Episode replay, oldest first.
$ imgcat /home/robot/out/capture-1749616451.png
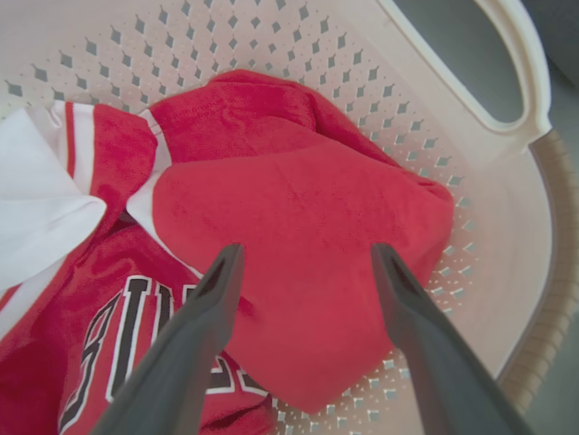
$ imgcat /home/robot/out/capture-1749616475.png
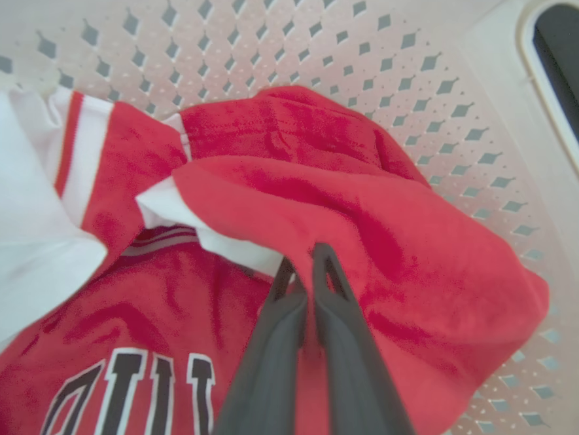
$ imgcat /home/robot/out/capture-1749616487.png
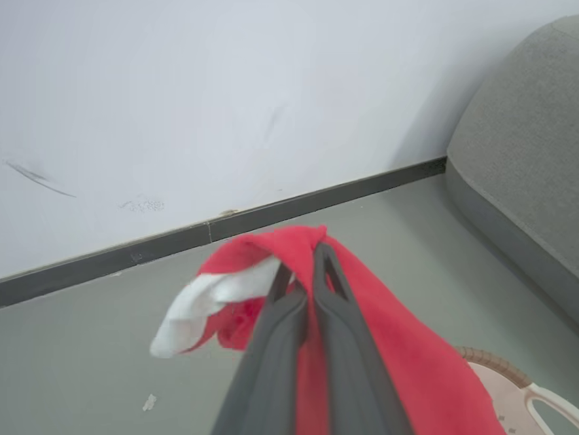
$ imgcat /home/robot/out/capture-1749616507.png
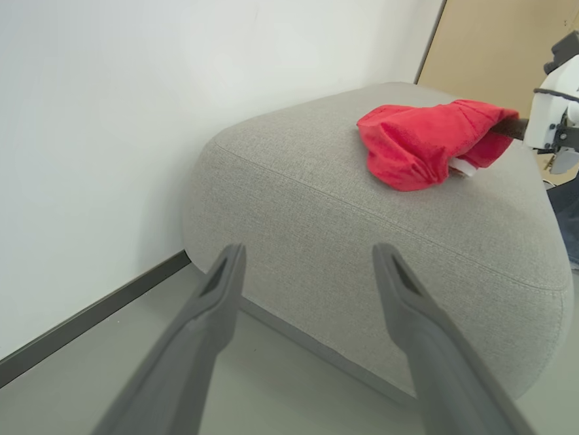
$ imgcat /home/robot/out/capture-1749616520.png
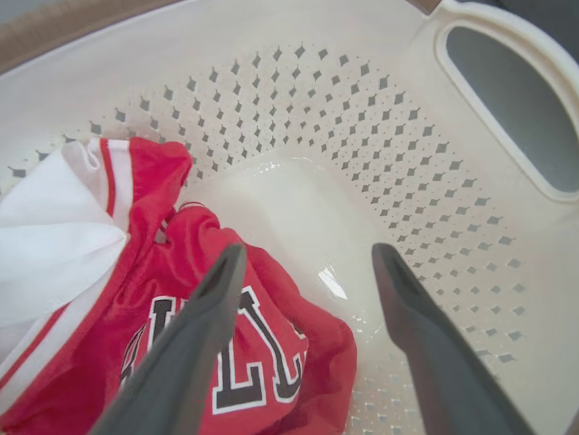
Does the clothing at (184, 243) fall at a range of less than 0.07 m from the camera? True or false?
False.

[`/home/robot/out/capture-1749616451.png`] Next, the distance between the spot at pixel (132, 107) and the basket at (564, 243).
0.228 m.

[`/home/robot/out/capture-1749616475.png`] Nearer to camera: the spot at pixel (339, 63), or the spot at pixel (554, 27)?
The spot at pixel (339, 63).

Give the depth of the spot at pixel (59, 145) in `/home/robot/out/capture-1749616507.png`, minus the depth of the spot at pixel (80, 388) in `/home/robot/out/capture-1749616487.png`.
0.059 m.

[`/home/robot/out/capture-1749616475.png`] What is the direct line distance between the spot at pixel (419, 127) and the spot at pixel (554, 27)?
0.214 m.

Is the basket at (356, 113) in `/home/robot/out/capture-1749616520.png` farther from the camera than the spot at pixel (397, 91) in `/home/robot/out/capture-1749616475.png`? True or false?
True.

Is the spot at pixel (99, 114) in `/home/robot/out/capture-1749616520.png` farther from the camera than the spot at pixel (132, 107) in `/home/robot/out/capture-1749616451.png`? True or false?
False.

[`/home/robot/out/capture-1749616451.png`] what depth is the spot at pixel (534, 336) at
0.103 m.

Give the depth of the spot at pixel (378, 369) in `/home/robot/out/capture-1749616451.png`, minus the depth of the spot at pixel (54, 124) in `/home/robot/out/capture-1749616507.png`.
-0.238 m.

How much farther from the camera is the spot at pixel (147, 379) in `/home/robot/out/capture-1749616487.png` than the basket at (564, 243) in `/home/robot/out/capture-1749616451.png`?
0.245 m.

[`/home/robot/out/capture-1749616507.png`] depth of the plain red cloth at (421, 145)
0.360 m.

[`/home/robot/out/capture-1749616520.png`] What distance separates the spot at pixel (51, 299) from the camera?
0.133 m.

